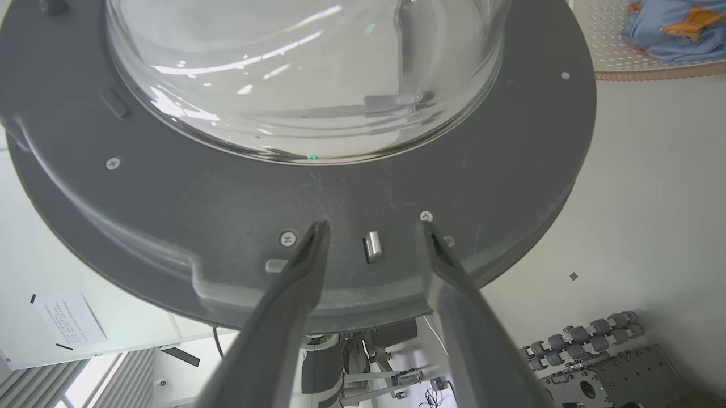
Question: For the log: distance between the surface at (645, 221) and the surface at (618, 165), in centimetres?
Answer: approx 10.6 centimetres

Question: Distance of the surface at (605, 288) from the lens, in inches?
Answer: The camera is 19.8 inches from the surface at (605, 288).

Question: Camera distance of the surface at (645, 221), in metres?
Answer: Roughly 0.427 metres.

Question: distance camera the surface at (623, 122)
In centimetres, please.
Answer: It's about 45.2 centimetres away.

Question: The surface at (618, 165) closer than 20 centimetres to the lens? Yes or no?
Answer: no

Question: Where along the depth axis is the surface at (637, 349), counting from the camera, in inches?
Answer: 16.1 inches.

